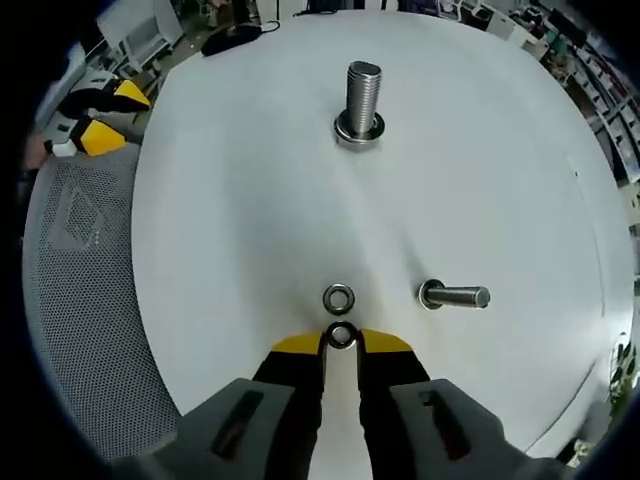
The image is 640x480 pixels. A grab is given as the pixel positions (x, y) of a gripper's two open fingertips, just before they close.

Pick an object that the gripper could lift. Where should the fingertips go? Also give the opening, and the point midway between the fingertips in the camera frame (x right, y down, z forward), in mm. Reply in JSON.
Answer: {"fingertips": [[444, 259], [453, 330]], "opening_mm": 40, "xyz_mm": [62, 30, 98]}

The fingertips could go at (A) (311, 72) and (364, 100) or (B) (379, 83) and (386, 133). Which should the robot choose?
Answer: B

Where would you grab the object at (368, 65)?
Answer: [[321, 106], [400, 107]]

